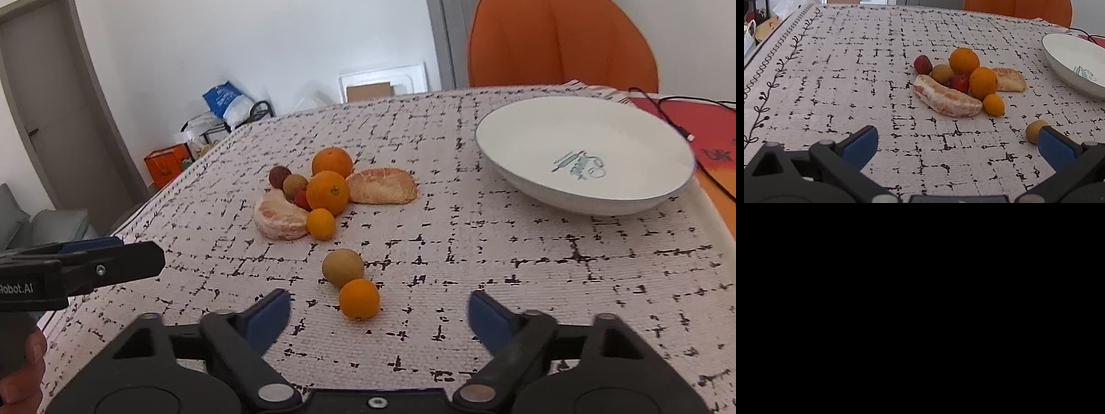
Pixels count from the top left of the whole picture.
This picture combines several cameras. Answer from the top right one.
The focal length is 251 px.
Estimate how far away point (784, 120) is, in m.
0.206
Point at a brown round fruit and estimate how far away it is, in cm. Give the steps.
Pixel: (942, 73)
Opposite edges: (933, 67), (951, 78)
Apparent span = √((951 − 933)² + (78 − 67)²) = 21 px
Physical span ≈ 2.7 cm
Distance from the camera = focal length × physical span / apparent span = 251 × 2.7 / 21 = 32.3 cm
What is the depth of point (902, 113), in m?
0.262
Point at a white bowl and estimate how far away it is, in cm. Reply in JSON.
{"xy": [1091, 68], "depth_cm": 45.1}
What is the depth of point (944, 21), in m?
0.510
